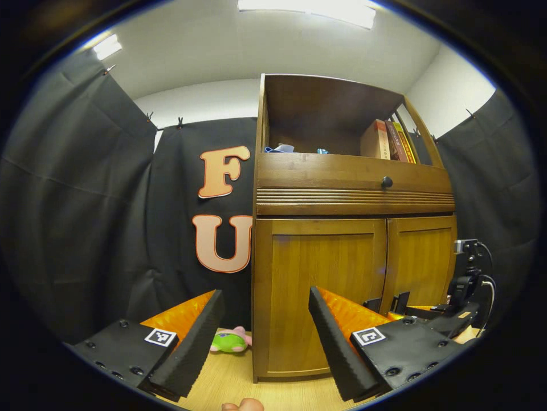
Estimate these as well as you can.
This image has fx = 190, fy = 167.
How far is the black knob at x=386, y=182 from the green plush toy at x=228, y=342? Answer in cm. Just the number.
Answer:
78.5
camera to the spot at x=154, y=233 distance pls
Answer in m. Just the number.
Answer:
0.785
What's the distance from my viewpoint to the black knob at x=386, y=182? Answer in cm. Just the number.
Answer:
34.5
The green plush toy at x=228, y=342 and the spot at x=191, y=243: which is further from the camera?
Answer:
spot at x=191, y=243
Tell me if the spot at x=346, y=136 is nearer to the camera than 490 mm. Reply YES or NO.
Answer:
NO
